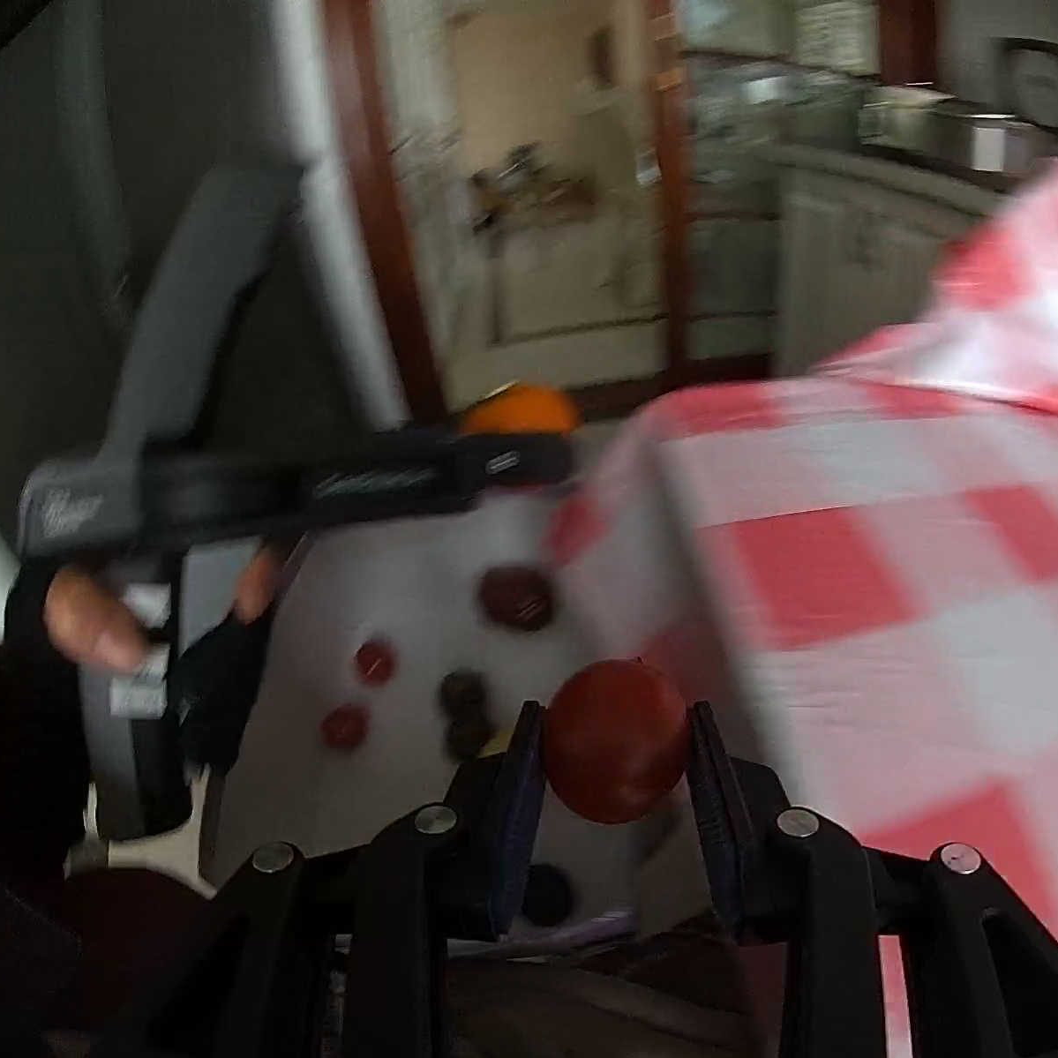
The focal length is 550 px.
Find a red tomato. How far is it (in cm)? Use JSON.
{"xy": [614, 726], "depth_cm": 10.7}
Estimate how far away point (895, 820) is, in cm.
11.3
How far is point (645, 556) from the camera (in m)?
0.218
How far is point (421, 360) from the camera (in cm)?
137.5
